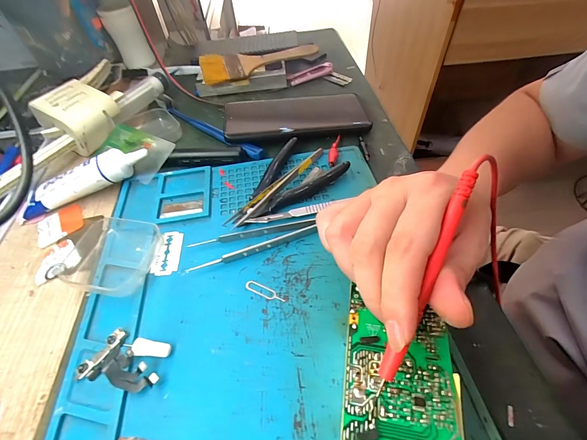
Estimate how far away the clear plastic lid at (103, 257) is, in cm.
24.4
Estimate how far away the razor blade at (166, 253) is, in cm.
24.6
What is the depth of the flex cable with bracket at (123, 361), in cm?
19.0
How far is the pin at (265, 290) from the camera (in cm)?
21.8
